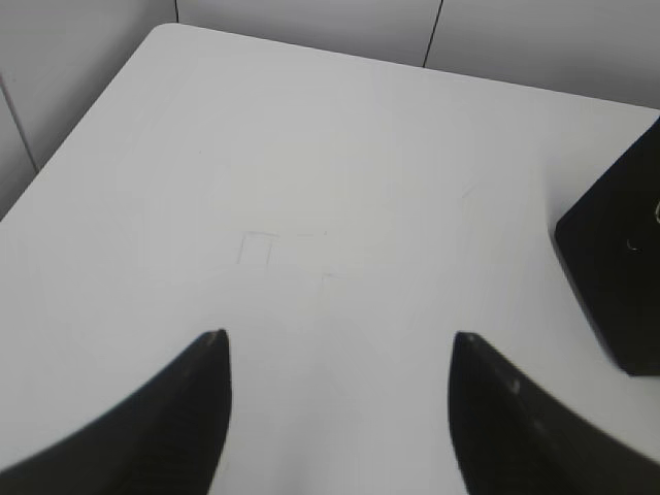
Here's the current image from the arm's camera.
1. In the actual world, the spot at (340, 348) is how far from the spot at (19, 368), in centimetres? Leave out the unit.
23.7
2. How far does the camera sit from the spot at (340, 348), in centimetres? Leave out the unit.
40.5
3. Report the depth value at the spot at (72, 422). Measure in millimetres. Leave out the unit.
350
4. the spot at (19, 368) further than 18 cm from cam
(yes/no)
Yes
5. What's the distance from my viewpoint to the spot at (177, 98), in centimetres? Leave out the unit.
61.8
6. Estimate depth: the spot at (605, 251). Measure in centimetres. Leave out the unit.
43.6
